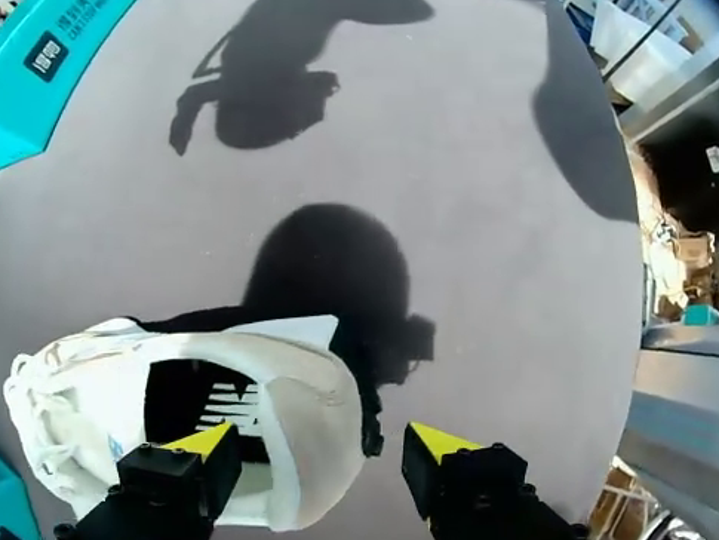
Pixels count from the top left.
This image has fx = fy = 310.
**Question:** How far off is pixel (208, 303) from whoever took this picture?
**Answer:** It's 0.189 metres away.

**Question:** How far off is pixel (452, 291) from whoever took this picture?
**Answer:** It's 0.198 metres away.

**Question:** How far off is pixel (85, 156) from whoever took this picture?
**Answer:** It's 0.202 metres away.

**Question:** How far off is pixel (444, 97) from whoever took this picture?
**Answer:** It's 0.222 metres away.

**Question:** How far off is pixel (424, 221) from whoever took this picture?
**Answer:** It's 0.204 metres away.

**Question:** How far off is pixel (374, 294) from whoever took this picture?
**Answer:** It's 0.195 metres away.

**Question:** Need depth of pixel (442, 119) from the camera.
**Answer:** Roughly 0.218 metres from the viewpoint.

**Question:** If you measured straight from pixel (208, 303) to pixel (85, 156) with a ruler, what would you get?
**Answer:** My estimate is 0.214 metres.

